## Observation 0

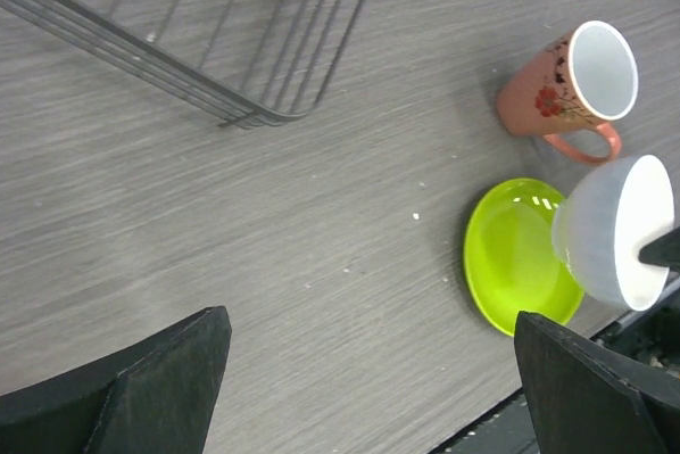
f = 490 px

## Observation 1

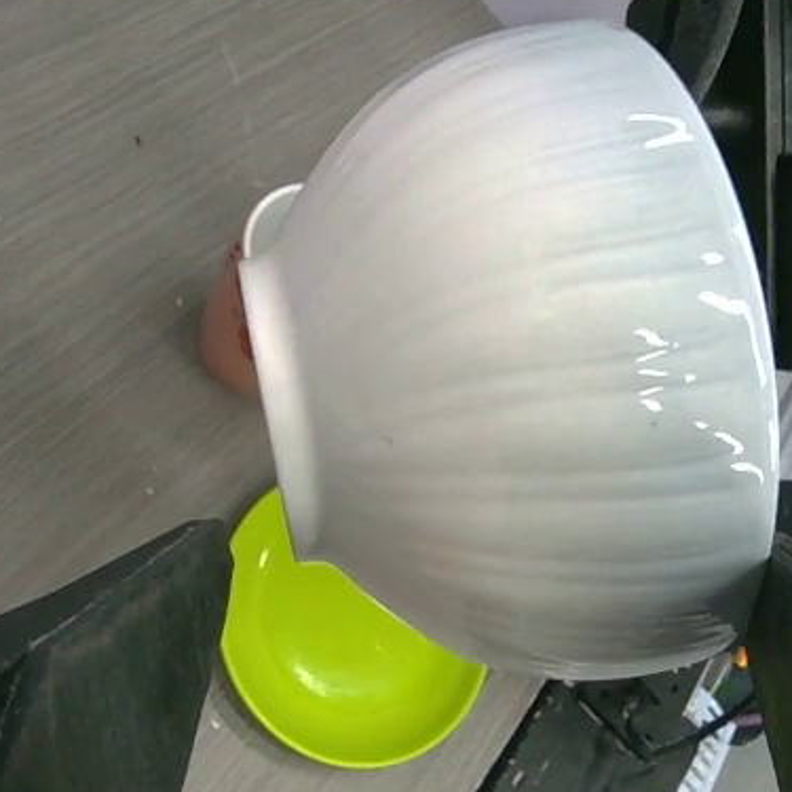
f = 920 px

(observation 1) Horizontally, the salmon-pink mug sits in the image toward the left.
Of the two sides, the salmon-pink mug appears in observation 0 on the right.
